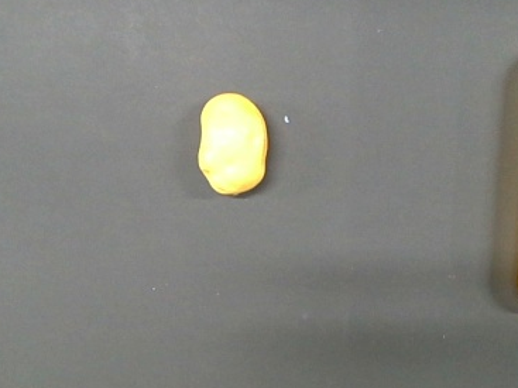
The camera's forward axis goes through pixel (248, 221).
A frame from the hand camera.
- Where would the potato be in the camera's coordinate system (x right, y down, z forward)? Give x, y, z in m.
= -0.014, -0.089, 0.501
